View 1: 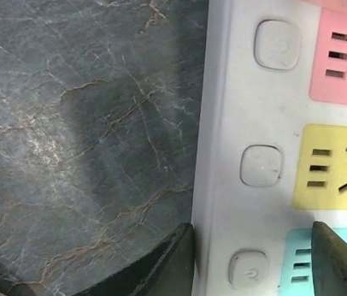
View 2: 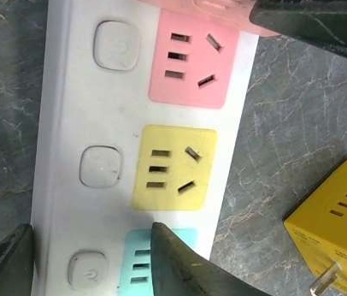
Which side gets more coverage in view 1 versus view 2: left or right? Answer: left
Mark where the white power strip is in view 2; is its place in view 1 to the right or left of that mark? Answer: right
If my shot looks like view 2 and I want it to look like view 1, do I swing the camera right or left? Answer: left
